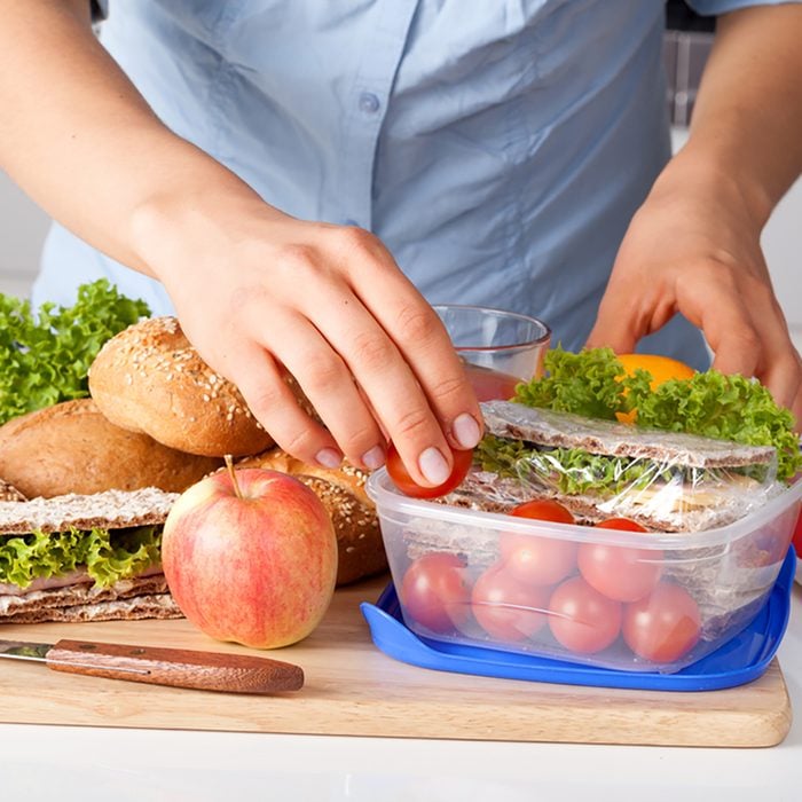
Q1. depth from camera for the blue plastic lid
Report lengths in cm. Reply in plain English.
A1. Its depth is about 90.3 cm.

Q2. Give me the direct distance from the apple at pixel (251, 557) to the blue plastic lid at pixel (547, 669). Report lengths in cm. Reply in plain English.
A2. Looks like 13.7 cm.

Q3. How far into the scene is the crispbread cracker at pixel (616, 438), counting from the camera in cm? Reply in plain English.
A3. Around 91.5 cm.

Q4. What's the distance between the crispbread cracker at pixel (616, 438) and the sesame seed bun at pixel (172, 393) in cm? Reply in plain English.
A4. Roughly 23.5 cm in a straight line.

